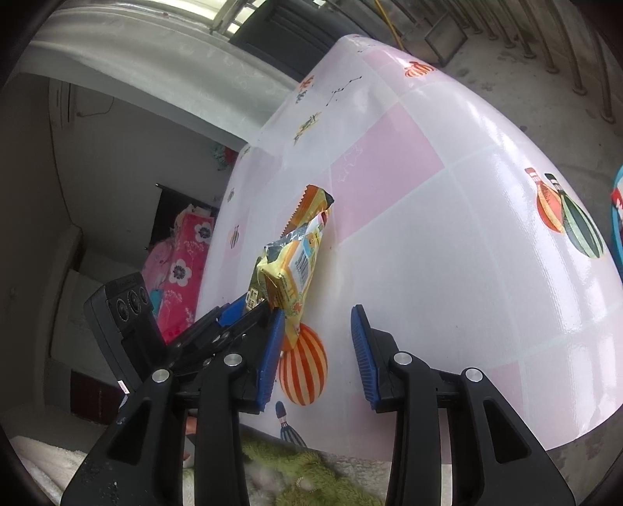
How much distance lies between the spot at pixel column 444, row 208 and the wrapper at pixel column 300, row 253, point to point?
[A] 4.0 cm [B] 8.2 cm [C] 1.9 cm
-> [B] 8.2 cm
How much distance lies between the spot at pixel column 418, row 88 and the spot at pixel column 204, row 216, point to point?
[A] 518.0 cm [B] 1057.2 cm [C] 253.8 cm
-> [C] 253.8 cm
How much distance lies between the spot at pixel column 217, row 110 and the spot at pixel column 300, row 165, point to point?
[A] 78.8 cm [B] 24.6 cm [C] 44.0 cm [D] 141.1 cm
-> [A] 78.8 cm
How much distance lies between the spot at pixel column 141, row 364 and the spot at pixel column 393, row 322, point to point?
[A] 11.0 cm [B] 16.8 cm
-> [B] 16.8 cm
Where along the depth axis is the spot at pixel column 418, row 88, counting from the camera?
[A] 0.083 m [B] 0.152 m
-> [B] 0.152 m
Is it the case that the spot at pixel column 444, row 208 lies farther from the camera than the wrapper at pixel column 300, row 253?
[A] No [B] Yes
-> [A] No
